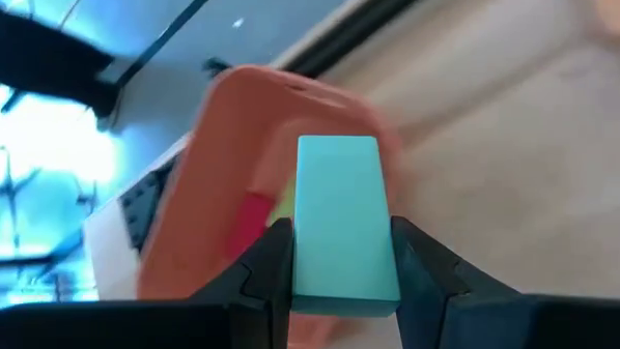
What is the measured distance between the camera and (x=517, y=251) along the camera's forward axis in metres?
0.21

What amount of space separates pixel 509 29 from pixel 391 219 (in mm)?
204

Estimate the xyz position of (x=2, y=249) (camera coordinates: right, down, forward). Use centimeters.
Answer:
(-215.1, 52.2, 230.1)

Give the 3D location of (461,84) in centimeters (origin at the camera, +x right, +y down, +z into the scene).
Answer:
(10.8, -6.4, 24.1)

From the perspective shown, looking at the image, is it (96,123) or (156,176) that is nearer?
(156,176)

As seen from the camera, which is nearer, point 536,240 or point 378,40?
point 536,240

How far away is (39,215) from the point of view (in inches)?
85.27

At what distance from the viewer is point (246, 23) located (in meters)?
1.50

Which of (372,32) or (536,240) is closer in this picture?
(536,240)

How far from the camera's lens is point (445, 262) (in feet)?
0.24

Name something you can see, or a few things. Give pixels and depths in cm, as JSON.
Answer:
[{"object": "bin", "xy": [233, 165], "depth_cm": 27.9}, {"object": "teal bar-shaped block", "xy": [338, 216], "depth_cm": 9.8}]

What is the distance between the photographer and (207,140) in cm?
25.1

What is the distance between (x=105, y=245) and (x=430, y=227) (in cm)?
38.1

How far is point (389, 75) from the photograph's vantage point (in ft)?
0.88

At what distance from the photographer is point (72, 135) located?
209.9cm

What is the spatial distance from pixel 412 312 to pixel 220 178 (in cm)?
22.0

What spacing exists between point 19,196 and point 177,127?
63.98 inches

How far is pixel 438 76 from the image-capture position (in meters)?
0.25
